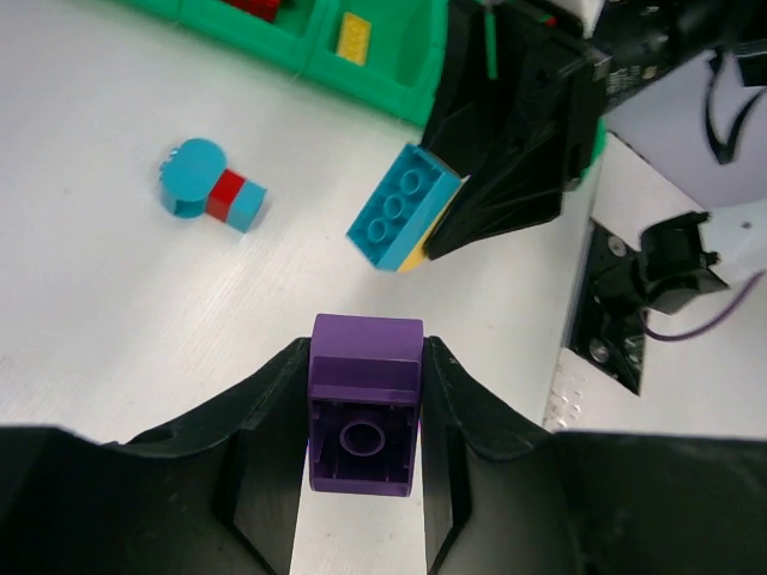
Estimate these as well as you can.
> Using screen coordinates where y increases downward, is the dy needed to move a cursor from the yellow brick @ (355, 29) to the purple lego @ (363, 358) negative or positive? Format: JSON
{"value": "positive"}
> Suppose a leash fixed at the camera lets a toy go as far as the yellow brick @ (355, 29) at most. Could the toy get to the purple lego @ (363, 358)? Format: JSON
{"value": "yes"}
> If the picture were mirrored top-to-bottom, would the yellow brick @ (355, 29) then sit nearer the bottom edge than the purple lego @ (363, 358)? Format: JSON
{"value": "yes"}
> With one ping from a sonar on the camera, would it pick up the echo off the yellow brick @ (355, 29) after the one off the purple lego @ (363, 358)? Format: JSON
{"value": "yes"}
